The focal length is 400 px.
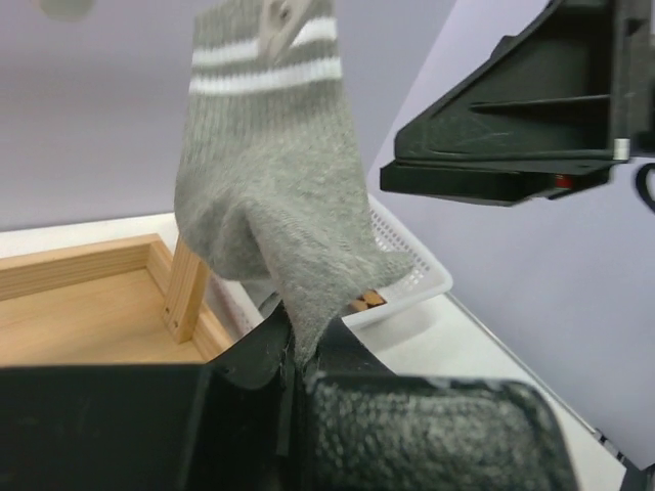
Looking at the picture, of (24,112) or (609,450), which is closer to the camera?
(24,112)

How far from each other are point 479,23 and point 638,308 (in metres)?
0.546

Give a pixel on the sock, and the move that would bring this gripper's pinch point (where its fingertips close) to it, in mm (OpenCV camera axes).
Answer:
(271, 185), offset (-10, -35, -37)

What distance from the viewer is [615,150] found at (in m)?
0.146

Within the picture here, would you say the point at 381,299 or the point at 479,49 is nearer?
the point at 381,299

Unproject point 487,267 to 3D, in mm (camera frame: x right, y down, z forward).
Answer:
(314, 34, 776)

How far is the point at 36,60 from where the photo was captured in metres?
0.401

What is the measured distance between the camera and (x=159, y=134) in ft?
1.769

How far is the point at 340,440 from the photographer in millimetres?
30

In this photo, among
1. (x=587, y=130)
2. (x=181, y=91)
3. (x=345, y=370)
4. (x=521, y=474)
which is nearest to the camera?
(x=521, y=474)

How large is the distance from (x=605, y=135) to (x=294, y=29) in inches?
4.77

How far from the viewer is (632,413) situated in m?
0.648

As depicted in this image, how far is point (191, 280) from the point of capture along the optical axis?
1.341 ft

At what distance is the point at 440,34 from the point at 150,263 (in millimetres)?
664

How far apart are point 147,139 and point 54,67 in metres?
0.135

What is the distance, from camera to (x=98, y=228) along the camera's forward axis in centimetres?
55.8

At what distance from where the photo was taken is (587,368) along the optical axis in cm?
68.1

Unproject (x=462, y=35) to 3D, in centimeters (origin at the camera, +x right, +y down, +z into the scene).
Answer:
(25.2, -39.6, 73.4)
